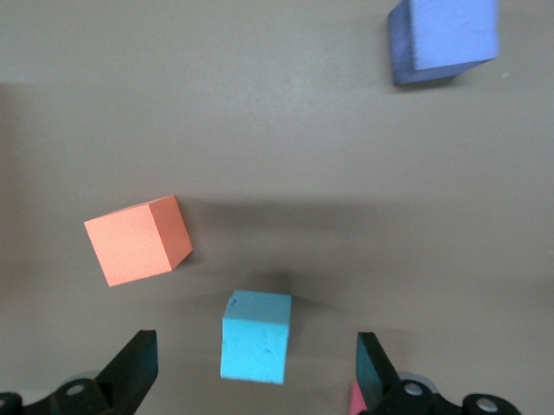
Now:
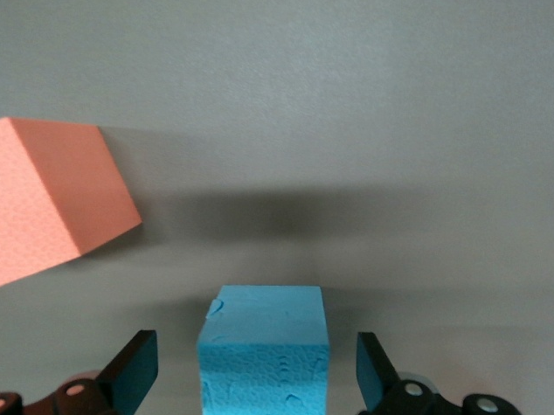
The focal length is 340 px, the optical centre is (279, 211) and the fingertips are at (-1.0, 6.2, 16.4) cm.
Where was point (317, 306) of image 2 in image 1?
[287, 305]
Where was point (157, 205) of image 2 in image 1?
[202, 240]
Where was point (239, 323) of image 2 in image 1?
[244, 311]
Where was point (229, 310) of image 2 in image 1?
[238, 304]
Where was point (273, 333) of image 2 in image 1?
[261, 317]
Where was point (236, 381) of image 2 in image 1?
[240, 339]
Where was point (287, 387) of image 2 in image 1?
[265, 345]
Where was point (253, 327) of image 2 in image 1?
[251, 313]
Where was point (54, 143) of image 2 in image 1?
[161, 212]
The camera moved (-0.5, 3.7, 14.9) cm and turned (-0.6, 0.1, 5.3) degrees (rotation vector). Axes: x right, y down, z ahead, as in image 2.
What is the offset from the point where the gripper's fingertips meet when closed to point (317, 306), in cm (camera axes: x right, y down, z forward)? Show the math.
In image 1: (287, 305)
Lens distortion: small
Corrected for the turn = (287, 305) rotated by (0.6, -0.1, -5.3) degrees = (295, 300)
Parallax in x = 295 - 317 = -22 px
Pixels from centre = 295 - 279 = 16 px
Depth = (focal length * move right - pixels from centre * move ahead) / parallax = (340 * (-0.5) - 16 * 14.9) / (-22) = (-170 - 238.4) / (-22) = -408.4 / (-22) = 18.6 cm
Right of the camera = (x - centre x) * depth / focal length = (317 - 279) * 18.6 / 340 = 2.1 cm
Down from the camera = (y - centre y) * depth / focal length = (306 - 211) * 18.6 / 340 = 5.2 cm
From the fingertips = (right, down, depth) - fingertips = (2.1, 5.2, 18.6) - (-1.0, 6.2, 16.4) = (3.1, -1.0, 2.2) cm
Between the fingers? no
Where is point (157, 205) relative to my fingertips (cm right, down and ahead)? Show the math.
In image 1: (202, 240)
Lens distortion: small
Corrected for the turn = (202, 240) rotated by (0.6, -0.1, -5.3) degrees = (204, 243)
Parallax in x = 204 - 157 = 47 px
Pixels from centre = 204 - 279 = -75 px
Depth = (focal length * move right - pixels from centre * move ahead) / parallax = (340 * (-0.5) - (-75) * 14.9) / 47 = (-170 - (-1117.5)) / 47 = 947.5 / 47 = 20.2 cm
Right of the camera = (x - centre x) * depth / focal length = (157 - 279) * 20.2 / 340 = -7.2 cm
Down from the camera = (y - centre y) * depth / focal length = (205 - 211) * 20.2 / 340 = -0.4 cm
From the fingertips = (right, down, depth) - fingertips = (-7.2, -0.4, 20.2) - (-1.0, 6.2, 16.4) = (-6.2, -6.6, 3.8) cm
Between the fingers? no
